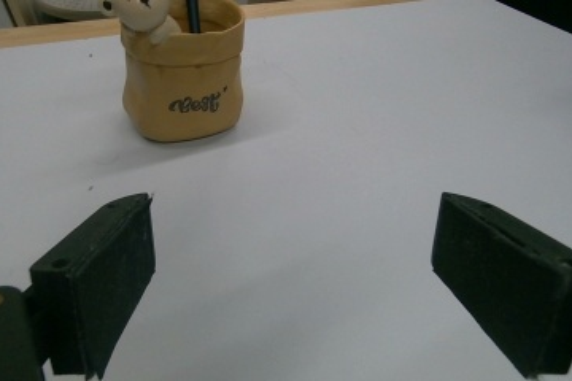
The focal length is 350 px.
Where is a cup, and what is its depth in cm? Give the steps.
Position in the image: (185, 75)
Edge pixels: (126, 70), (239, 70)
Apparent size = 239 - 126 = 113 px
Real size: about 7.1 cm
Distance from the camera = focal length * real size / apparent size = 350 * 7.1 / 113 = 22.0 cm
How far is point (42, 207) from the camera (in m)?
0.201
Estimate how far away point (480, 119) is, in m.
0.302
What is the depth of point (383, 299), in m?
0.178
